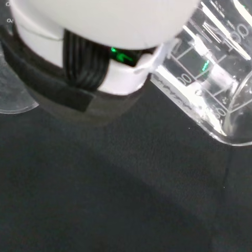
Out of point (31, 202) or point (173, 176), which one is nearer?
point (31, 202)

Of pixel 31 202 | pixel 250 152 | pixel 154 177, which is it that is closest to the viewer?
pixel 31 202

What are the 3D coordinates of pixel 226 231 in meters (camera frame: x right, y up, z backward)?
(0.088, -0.093, -0.279)

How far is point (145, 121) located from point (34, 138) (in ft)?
0.308

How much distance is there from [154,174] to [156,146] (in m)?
0.024

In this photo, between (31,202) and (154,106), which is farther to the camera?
(154,106)

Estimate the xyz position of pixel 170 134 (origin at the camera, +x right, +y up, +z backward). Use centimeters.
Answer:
(4.0, -0.7, -28.5)

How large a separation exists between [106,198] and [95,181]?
0.015 metres

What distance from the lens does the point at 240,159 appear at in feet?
1.027

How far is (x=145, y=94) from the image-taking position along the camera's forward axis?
0.285 m

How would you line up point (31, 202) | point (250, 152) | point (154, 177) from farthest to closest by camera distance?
point (250, 152)
point (154, 177)
point (31, 202)

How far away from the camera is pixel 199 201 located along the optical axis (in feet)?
0.906

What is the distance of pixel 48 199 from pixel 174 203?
0.104 meters

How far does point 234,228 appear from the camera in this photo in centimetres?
28.4

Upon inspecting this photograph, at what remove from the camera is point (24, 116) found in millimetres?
232

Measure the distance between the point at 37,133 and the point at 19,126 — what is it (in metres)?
0.013

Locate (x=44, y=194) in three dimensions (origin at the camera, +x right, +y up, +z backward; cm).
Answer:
(-5.5, -4.6, -22.2)

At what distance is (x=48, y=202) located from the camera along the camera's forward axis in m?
0.221

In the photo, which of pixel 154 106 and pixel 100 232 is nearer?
pixel 100 232

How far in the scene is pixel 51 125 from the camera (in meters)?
0.239

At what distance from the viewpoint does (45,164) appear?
228 mm

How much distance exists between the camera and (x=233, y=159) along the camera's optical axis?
309mm
